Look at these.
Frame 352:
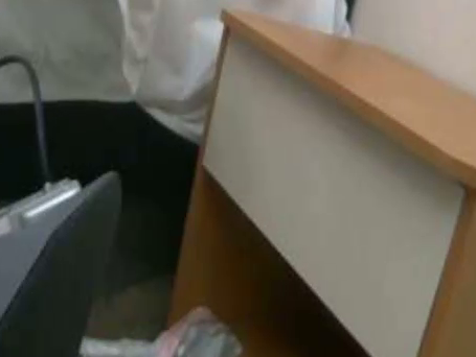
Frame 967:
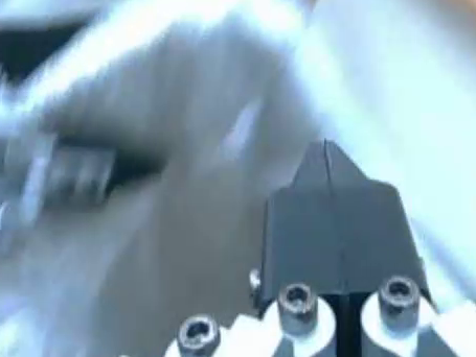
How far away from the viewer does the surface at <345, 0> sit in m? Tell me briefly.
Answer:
Maybe 0.497 m.
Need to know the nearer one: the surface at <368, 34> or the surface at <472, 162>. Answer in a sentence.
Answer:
The nearer one is the surface at <472, 162>.
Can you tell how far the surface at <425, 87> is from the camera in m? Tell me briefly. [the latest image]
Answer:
0.429 m from the camera.
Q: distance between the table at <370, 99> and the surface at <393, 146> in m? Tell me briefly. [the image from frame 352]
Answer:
About 0.040 m.
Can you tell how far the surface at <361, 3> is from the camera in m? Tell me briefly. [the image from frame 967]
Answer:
0.480 m or so.
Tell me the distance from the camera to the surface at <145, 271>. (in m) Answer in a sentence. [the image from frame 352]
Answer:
The camera is 0.968 m from the surface at <145, 271>.
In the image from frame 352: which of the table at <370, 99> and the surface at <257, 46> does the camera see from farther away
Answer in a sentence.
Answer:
The surface at <257, 46> is more distant.
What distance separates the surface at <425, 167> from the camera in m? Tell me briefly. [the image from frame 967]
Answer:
Roughly 0.443 m from the viewpoint.
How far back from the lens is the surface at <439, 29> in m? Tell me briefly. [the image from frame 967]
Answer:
Roughly 0.407 m.
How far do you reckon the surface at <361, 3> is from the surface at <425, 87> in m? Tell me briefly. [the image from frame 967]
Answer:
Close to 0.096 m.
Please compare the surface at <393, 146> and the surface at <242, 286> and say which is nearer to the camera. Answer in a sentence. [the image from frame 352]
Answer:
That would be the surface at <393, 146>.
